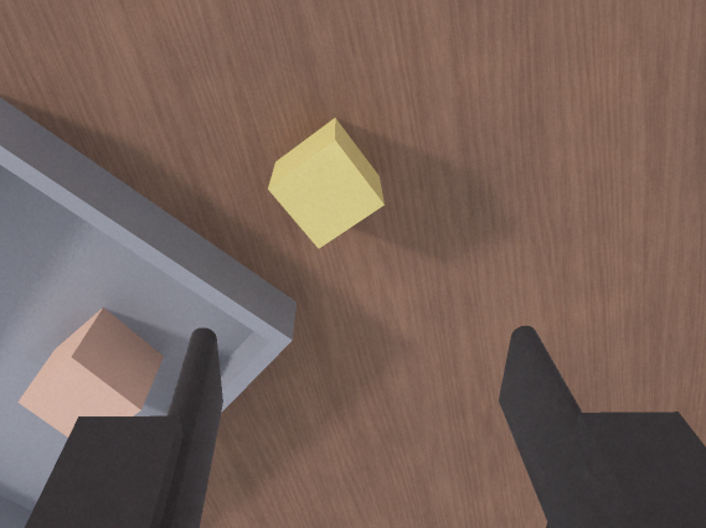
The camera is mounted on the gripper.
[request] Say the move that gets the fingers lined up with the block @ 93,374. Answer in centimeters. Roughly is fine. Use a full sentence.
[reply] In the wrist camera view, aligning the jaws with the block @ 93,374 takes a move of 10cm to the left and 8cm down.
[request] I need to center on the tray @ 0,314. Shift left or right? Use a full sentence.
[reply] The tray @ 0,314 lies to the gripper's left.
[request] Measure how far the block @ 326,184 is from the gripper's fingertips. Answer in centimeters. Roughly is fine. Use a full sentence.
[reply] The block @ 326,184 is located 10cm from the end effector's fingertips.
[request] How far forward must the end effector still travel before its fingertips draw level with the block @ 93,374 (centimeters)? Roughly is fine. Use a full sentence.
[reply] Along the gripper's pointing direction, the block @ 93,374 lies ahead of the fingertips by 10cm.
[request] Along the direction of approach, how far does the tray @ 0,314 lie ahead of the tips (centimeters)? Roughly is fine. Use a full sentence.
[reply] Projected onto the approach axis, the distance from the fingertips to the tray @ 0,314 comes to 14cm.
